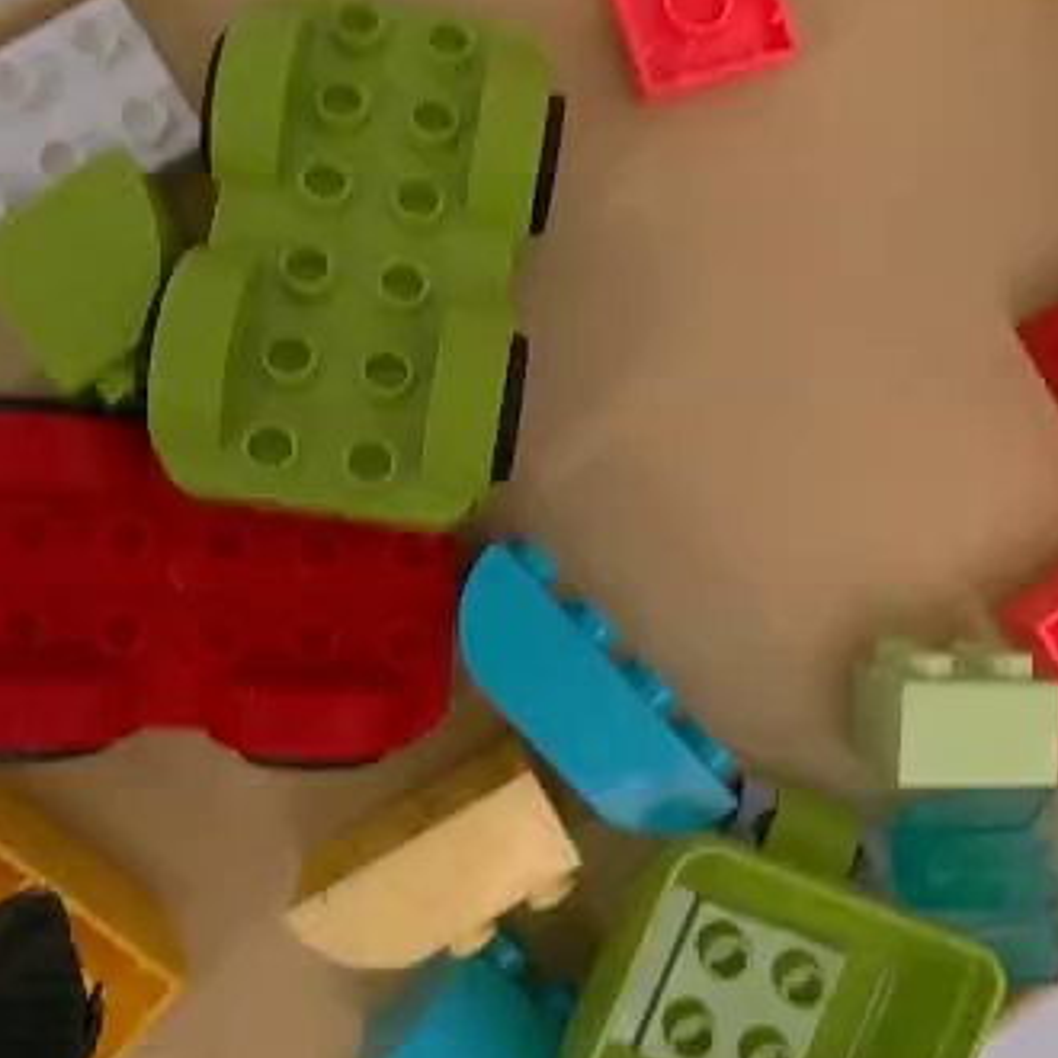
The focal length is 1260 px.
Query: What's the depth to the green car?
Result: ~21.3 centimetres
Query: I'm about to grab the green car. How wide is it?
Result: ~5.0 centimetres
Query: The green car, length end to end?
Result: ~9.3 centimetres
